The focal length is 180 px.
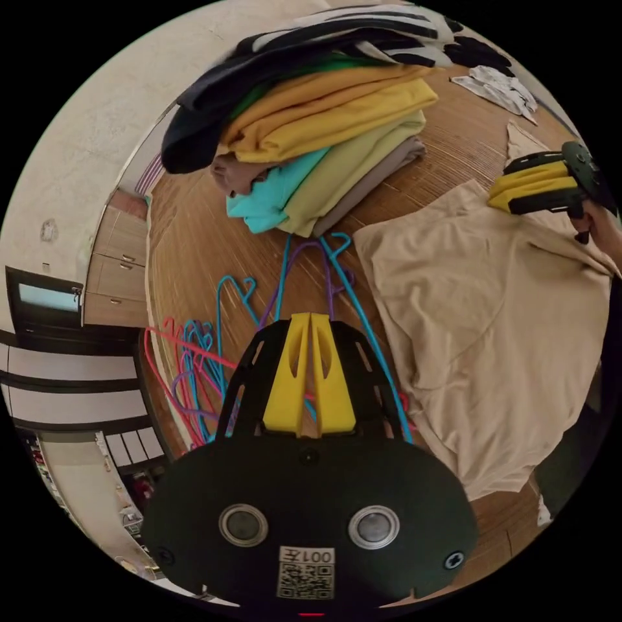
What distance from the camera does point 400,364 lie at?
6.41 inches

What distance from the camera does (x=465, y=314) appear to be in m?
0.14

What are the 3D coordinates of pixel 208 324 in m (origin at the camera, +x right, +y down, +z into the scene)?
(-0.189, 0.016, 0.297)

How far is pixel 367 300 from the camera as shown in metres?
0.20

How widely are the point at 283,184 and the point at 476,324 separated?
0.22 meters

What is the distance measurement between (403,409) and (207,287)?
0.38 meters

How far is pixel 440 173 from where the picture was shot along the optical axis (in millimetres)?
167

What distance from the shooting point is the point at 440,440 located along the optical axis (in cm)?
13.0

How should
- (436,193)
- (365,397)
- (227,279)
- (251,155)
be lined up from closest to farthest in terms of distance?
(365,397) < (251,155) < (436,193) < (227,279)

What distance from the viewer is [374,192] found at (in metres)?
0.20

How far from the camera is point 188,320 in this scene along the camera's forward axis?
1.031 feet

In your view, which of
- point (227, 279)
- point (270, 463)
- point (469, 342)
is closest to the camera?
point (270, 463)

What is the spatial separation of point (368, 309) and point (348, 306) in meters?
0.02

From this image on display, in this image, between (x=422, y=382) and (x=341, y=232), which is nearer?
(x=422, y=382)

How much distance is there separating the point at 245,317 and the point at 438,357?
0.25 meters

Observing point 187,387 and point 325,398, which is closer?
point 325,398

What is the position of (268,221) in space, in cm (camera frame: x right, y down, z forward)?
(-5.2, -10.8, 19.2)

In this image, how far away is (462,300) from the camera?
0.14 metres

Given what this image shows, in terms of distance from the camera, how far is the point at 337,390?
2.88 inches

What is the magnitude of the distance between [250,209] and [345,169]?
0.362 ft

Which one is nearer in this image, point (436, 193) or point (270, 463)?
point (270, 463)

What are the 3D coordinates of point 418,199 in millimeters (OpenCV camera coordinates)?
(131, -143, 178)

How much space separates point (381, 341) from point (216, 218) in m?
0.42
